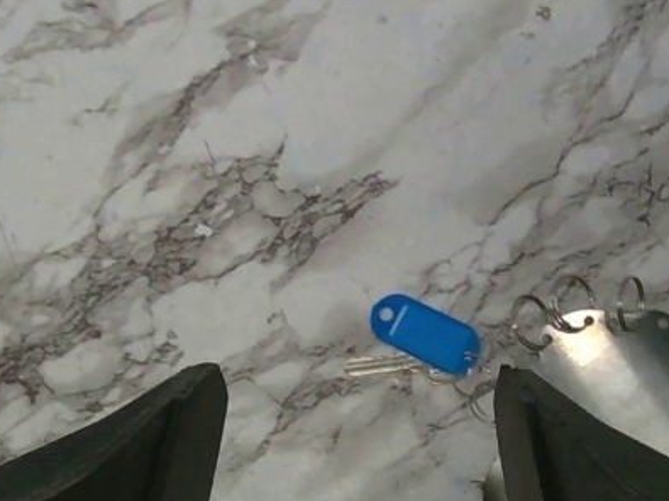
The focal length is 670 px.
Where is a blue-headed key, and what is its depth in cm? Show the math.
Position in the image: (410, 325)
Endpoints: (373, 307), (476, 359)
Span in the image = √((476 - 373)² + (359 - 307)²) = 115 px
True span ≈ 4.9 cm
Distance from the camera = focal length · true span / span in the image = 670 · 4.9 / 115 = 28.5 cm
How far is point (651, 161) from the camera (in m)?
0.280
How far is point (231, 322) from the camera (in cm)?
29.5
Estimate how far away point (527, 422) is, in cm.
12.0
